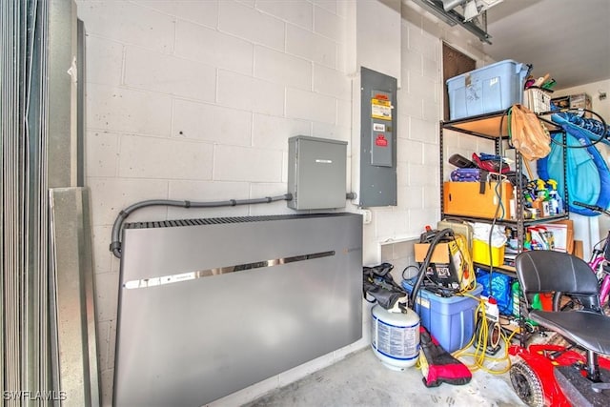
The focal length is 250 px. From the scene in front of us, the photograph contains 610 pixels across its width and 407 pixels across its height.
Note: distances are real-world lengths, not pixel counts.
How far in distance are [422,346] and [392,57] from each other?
2.17 m

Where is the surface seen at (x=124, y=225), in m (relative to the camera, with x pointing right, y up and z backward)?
(-0.79, -0.10, -1.12)

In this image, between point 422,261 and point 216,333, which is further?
point 422,261

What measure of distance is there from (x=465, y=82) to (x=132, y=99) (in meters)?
2.70

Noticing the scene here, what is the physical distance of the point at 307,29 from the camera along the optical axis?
5.56 ft

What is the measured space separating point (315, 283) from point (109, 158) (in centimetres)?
118

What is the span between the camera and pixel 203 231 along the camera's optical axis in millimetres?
1099

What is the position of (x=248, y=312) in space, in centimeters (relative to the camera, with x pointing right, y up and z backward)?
(-27, -52, -122)

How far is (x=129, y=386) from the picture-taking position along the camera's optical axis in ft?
3.25

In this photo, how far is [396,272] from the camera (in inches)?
89.4

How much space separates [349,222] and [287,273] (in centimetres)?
50

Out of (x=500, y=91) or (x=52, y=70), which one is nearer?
(x=52, y=70)

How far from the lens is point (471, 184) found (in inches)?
91.8

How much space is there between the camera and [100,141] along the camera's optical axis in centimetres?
111

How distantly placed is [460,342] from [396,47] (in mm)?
2363

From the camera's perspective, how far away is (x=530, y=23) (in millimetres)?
2570

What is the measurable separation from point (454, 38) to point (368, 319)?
9.65 ft

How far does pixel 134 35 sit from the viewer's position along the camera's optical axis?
1.17m

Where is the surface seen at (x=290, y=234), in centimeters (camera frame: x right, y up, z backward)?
(-8, -16, -135)

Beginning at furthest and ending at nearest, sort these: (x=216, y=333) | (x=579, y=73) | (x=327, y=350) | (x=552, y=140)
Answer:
1. (x=579, y=73)
2. (x=552, y=140)
3. (x=327, y=350)
4. (x=216, y=333)

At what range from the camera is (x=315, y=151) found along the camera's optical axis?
1540 mm

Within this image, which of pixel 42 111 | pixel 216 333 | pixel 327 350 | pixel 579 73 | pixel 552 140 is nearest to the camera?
pixel 42 111

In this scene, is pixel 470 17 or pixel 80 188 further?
pixel 470 17
